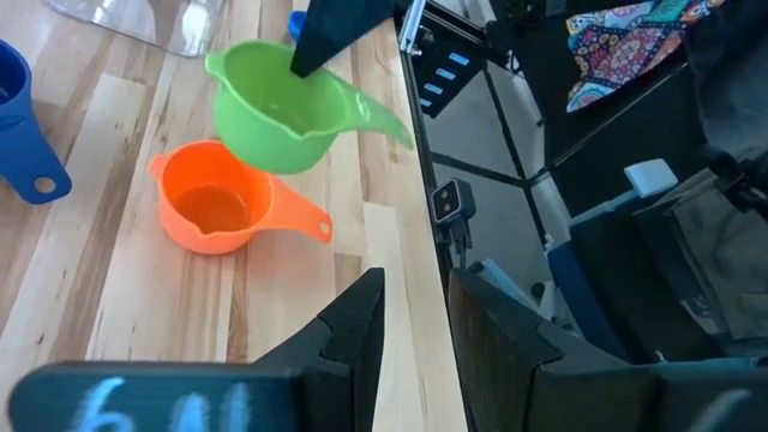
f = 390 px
Q: Do we move right or left to line up with the salmon cup at pixel (221, 205)?
A: left
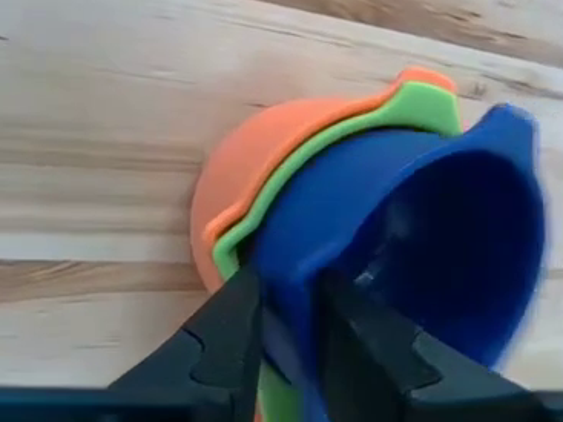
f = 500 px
Q: Do we move right or left to line up with the green cup at pixel (404, 117)?
A: right
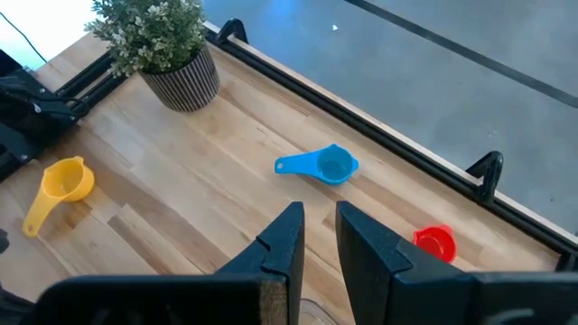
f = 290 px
Q: Do we move right or left to line up with the light blue cup?
A: right
